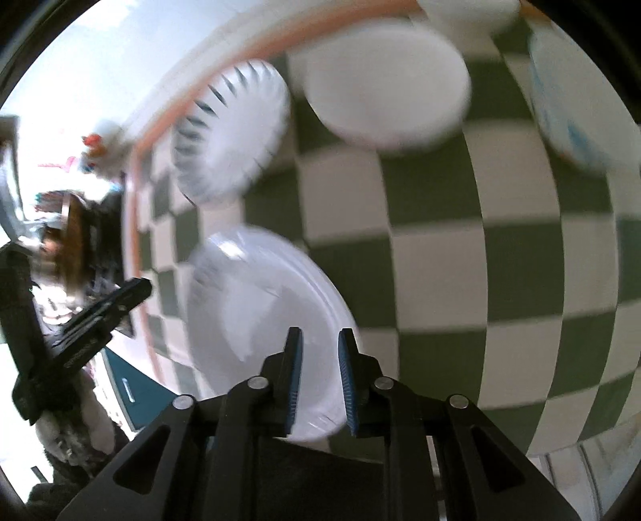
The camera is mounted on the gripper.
How far away does the spot at column 125, row 154 sit from the point where this was shot, in cm? No need to be exact.
Answer: 43 cm
Assess if the spot at column 394, row 302 is at a larger distance from the camera than the spot at column 235, row 360.
Answer: no
What distance is there between the spot at column 465, row 233 and the spot at column 125, row 154, in cm? No need to be exact.
Answer: 71 cm
Which is the far one, the spot at column 323, row 245 or the spot at column 506, row 172?
Answer: the spot at column 323, row 245
What is the depth value of the spot at column 269, row 194, in cm? No need to be exact.
Answer: 24 cm
In this picture, how far from the camera is the spot at column 465, row 233, in cm? No need to be exact.
Answer: 16 cm
What is the Euclidean distance between the spot at column 235, row 360 and the spot at column 269, row 194, in cm? No need to be exact.
Answer: 18 cm
